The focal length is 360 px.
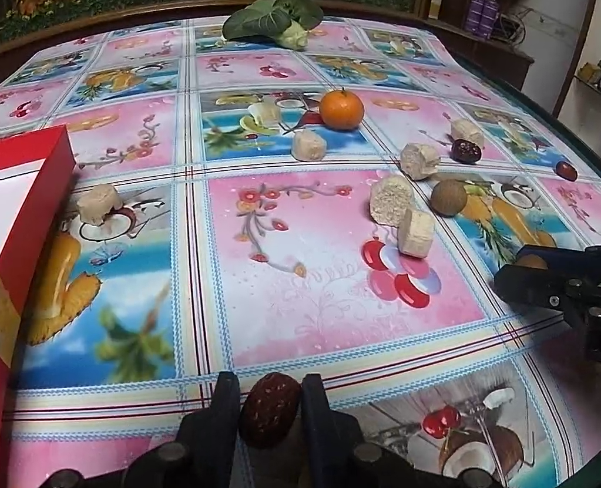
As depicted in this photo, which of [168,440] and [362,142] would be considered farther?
[362,142]

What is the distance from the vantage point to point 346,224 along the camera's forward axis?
0.646 feet

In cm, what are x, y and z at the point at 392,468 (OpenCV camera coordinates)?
(2.2, 4.9, 6.8)

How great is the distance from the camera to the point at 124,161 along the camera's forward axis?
22.7 cm

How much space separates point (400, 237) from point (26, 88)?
19.24 inches

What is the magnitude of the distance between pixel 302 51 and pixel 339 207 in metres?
0.368

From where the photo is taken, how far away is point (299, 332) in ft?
0.470

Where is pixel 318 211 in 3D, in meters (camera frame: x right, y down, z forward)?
(0.010, -0.018, 0.202)

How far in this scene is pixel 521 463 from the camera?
0.106 m

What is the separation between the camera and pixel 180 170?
0.222 m

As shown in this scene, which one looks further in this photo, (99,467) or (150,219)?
(150,219)

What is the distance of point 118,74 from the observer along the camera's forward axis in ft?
1.217

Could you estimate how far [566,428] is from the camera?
0.116 metres

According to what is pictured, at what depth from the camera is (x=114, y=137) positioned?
9.93 inches

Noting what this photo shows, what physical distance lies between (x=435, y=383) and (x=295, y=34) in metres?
0.475

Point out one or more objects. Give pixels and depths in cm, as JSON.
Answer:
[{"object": "dark red date", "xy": [269, 410], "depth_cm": 10.5}]

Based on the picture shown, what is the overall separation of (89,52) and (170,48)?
5.73 inches

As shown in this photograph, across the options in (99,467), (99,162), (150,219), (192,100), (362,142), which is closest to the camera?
(99,467)
